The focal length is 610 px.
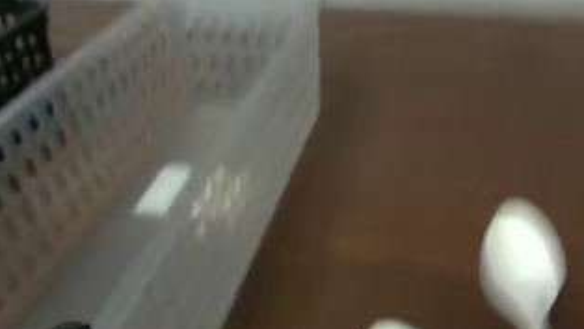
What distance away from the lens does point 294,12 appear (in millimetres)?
407

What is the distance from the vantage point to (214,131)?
1.448 feet

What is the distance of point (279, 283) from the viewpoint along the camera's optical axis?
1.047 feet

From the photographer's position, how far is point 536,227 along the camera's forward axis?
1.006 ft

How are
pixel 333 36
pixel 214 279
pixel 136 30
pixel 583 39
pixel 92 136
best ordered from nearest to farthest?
pixel 214 279 → pixel 92 136 → pixel 136 30 → pixel 583 39 → pixel 333 36

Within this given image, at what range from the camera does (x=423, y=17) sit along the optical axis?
22.54 inches

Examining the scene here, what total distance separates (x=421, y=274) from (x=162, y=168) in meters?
0.190

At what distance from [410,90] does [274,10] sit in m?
0.124

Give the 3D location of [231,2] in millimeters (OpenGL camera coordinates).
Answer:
(-40, 111, -420)

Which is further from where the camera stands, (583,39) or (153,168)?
(583,39)

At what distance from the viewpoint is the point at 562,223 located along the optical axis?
1.064 ft

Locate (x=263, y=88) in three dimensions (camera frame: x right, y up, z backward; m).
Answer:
(-0.013, 0.038, -0.304)

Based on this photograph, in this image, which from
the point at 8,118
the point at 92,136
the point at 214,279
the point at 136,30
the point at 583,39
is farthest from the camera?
the point at 583,39

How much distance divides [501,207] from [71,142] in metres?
0.246

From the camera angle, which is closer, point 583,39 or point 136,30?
point 136,30

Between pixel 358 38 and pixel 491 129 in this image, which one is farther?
pixel 358 38

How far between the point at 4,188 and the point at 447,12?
424 mm

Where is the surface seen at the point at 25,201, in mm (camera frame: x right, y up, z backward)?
(-132, -18, -324)

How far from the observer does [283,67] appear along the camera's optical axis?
1.092 ft

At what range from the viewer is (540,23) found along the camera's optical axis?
0.535m

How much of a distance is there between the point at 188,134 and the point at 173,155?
0.080 ft

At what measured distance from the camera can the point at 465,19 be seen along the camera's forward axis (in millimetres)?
559

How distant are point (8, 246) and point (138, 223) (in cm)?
7.3
